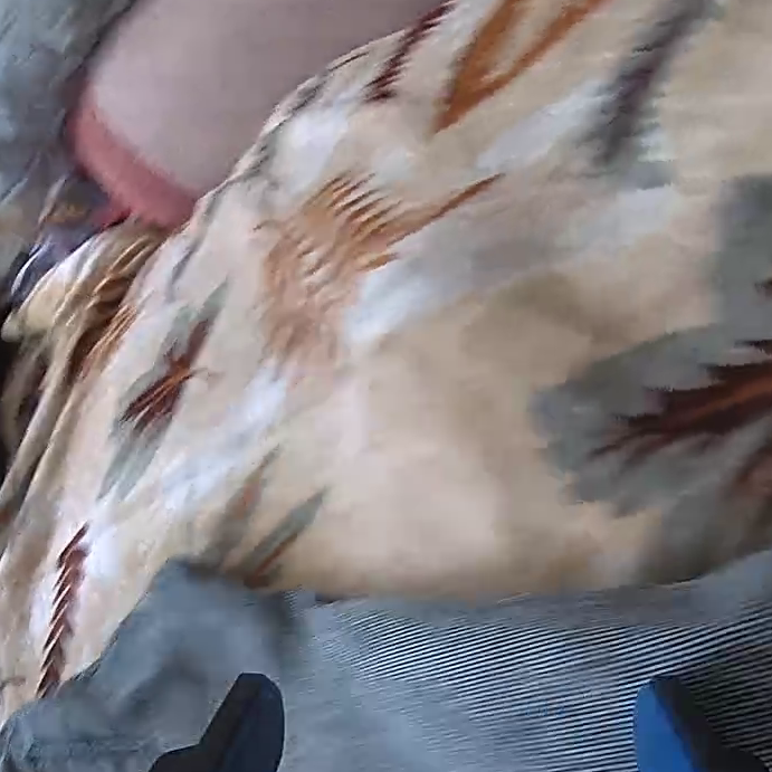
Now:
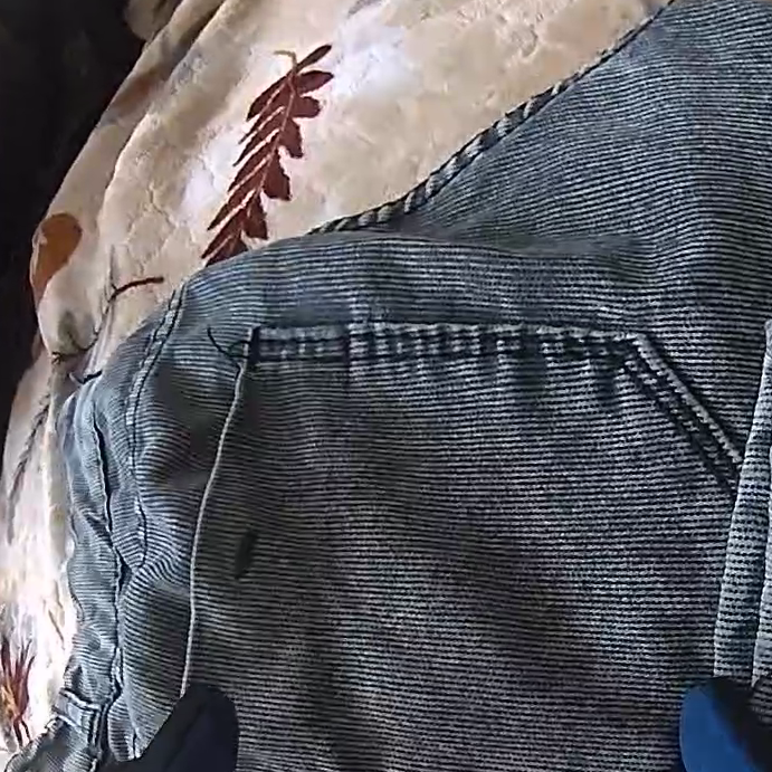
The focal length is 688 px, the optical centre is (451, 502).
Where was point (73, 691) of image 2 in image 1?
out of view
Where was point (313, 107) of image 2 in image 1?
[80, 577]
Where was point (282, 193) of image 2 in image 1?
[71, 636]
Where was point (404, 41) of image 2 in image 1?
[112, 539]
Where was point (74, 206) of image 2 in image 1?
out of view
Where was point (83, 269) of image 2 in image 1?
out of view
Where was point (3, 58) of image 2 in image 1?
out of view
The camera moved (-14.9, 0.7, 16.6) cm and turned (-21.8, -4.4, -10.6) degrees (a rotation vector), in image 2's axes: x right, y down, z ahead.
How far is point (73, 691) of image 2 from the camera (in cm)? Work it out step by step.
Same point in image 1: out of view, so can't triangulate
Depth ≈ 22.5 cm
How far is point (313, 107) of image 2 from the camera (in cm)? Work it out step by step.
Same point in image 1: (80, 577)
Lens distortion: too large to triangulate
Depth ≈ 23.8 cm
